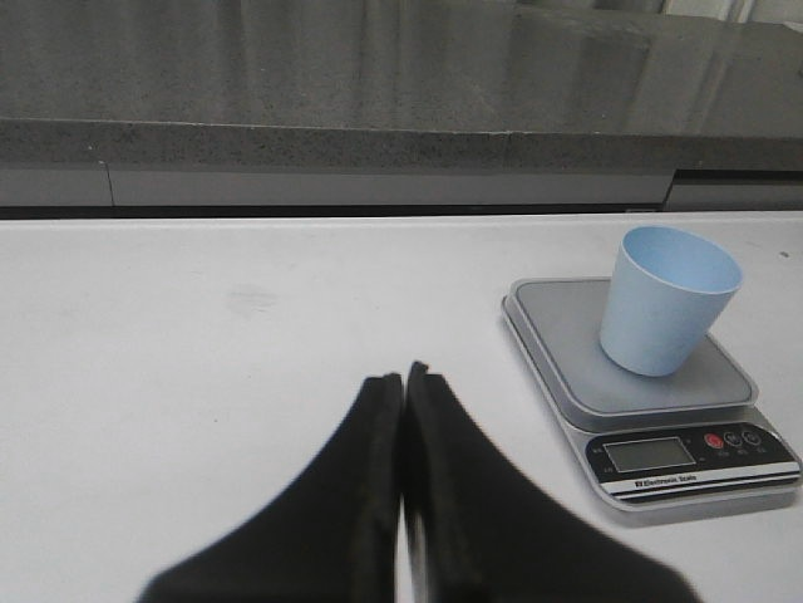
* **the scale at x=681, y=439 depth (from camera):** 40 cm
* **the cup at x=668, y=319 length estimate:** 10 cm
